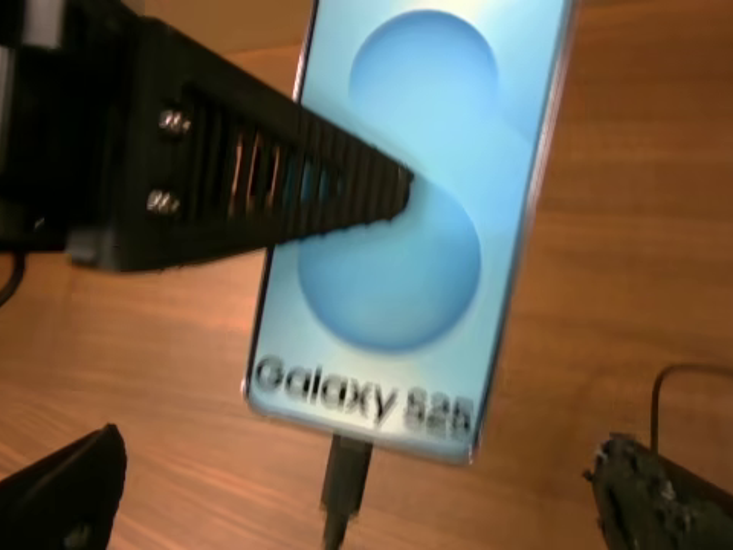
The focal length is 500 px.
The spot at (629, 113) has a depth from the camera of 448 mm.
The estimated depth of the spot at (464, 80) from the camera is 133 mm.
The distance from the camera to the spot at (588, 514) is 355 mm.
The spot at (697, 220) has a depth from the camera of 397 mm.
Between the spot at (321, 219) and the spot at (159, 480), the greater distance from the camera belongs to the spot at (159, 480).
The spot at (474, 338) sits 134 mm from the camera.
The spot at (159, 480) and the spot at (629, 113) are 569 mm apart.
